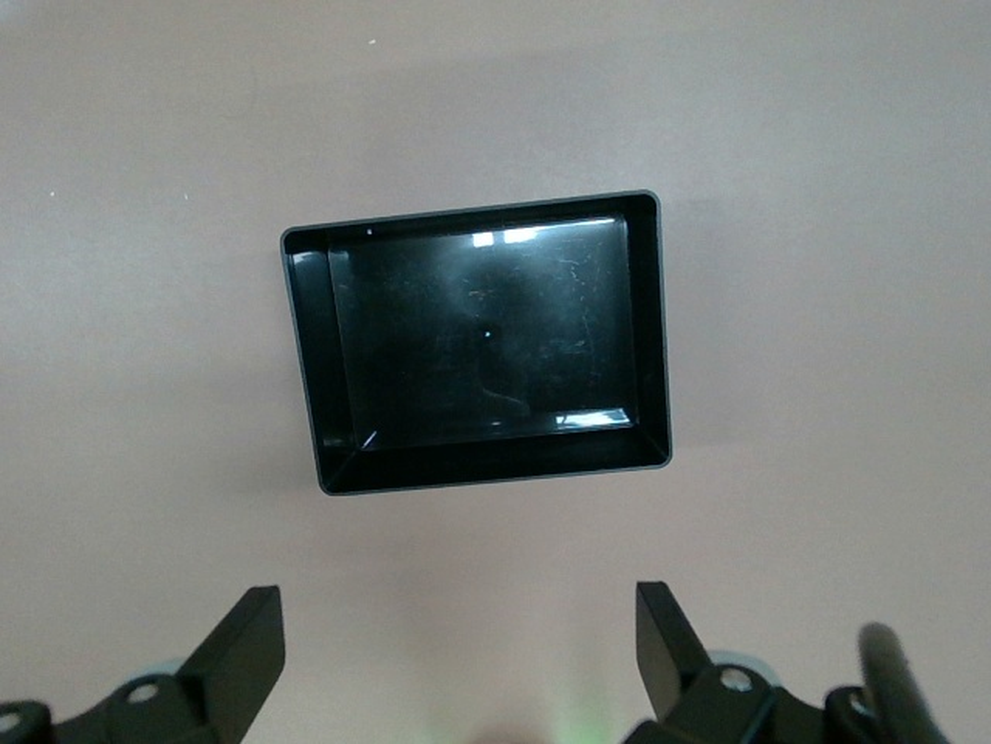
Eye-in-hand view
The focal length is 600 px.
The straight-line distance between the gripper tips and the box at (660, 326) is 41 centimeters.
